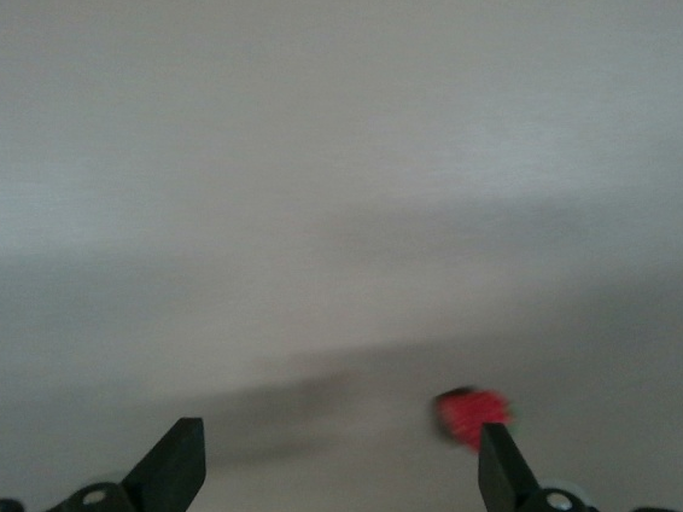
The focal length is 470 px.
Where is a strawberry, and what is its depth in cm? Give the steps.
Pixel: (471, 414)
Edge pixels: (441, 436), (494, 390)
Apparent size = √((494 - 441)² + (436 - 390)²) = 70 px
Real size ≈ 3.7 cm
Depth = focal length · real size / apparent size = 470 · 3.7 / 70 = 24.8 cm
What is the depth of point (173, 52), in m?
0.209
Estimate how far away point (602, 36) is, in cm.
23.9
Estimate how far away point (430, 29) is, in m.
0.225
